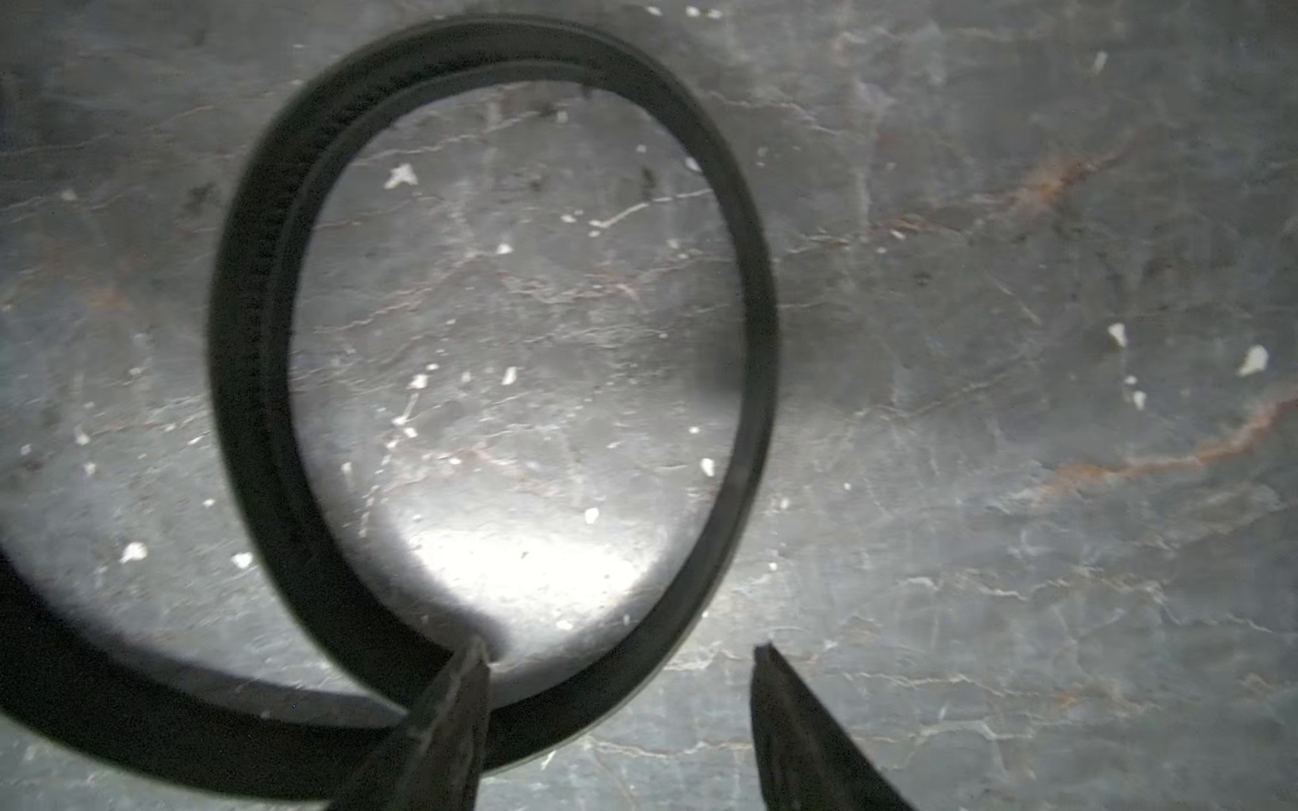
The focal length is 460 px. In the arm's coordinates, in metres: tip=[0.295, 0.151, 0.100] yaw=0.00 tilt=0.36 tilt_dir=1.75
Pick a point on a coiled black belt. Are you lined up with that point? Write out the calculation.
Coiled black belt: at (115, 694)
Where the gripper would land: (645, 513)
Error right in the image ~ -0.238 m
Error up in the image ~ -0.085 m
Image right, in the arm's axes = (cos(yaw), sin(yaw)) = (cos(0.00), sin(0.00)) = (1.000, 0.000)
Image up, in the arm's axes = (-sin(yaw), cos(yaw)) = (0.000, 1.000)
Move = error right * image right + error up * image up = -0.238 * (1.000, 0.000) + (-0.085) * (0.000, 1.000) = (-0.238, -0.085) m
Target = tip + move = (0.295, 0.151) + (-0.238, -0.085) = (0.057, 0.066) m
Distance to move = sqrt((-0.238)**2 + (-0.085)**2) = 0.253 m
Lined up (within 0.02 m)? 0.253 >= 0.02, so no
